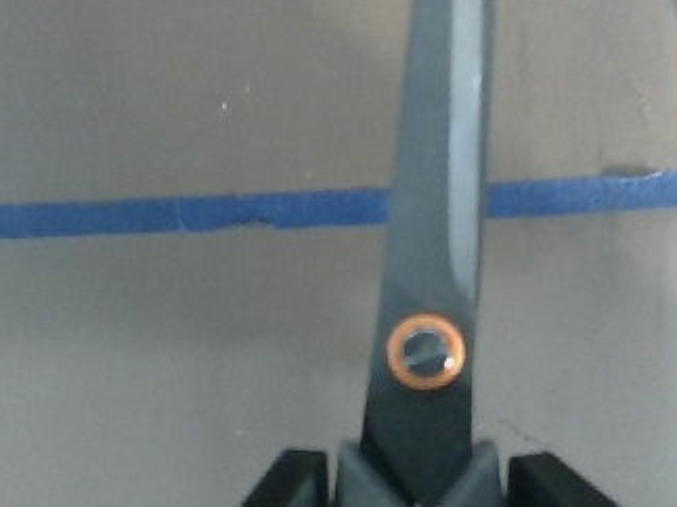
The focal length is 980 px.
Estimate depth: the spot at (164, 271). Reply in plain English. Along the camera's viewing axis, the spot at (164, 271) is 11.0 in out.
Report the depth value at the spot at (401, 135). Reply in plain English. The spot at (401, 135) lies at roughly 5.5 in from the camera.
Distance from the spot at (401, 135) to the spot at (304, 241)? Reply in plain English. The distance from the spot at (304, 241) to the spot at (401, 135) is 5.5 in.
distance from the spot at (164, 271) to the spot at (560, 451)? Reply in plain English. The actual distance between the spot at (164, 271) and the spot at (560, 451) is close to 4.9 in.
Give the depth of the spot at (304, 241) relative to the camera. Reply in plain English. The distance between the lens and the spot at (304, 241) is 10.9 in.
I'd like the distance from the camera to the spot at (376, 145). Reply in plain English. Measured from the camera, the spot at (376, 145) is 10.6 in away.
